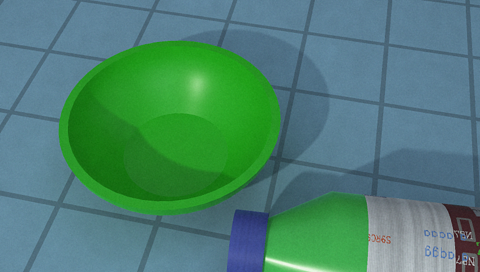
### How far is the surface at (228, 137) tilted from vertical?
50 degrees

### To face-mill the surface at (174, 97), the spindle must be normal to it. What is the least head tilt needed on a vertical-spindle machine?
44 degrees

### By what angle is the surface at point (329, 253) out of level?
38 degrees

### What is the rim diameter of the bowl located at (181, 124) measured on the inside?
3.6 inches

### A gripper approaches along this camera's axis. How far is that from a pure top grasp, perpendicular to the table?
39 degrees

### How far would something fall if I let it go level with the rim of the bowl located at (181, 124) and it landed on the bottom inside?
1.1 inches

